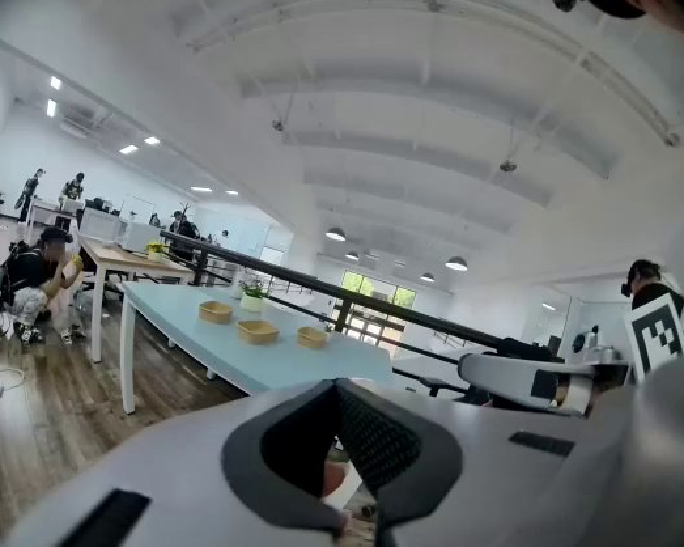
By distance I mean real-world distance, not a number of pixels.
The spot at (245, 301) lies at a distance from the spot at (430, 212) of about 5.11 m.
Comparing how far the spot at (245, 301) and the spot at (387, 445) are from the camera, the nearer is the spot at (387, 445).
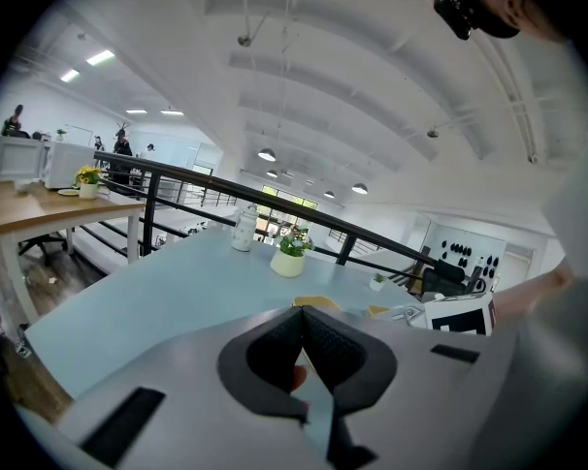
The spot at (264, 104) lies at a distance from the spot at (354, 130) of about 2.70 m.
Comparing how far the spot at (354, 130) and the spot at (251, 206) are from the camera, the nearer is the spot at (251, 206).
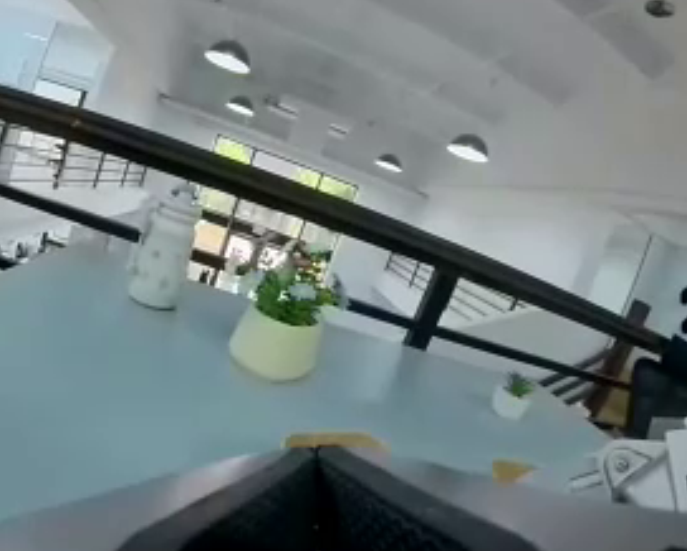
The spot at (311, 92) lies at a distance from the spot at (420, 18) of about 2.30 m.
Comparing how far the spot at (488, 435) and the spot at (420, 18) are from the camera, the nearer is the spot at (488, 435).
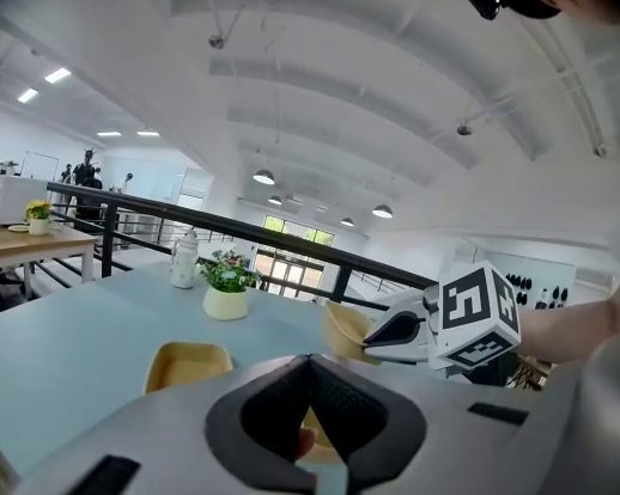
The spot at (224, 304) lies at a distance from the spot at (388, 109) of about 4.09 m.
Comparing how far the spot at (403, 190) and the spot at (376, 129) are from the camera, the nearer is the spot at (376, 129).
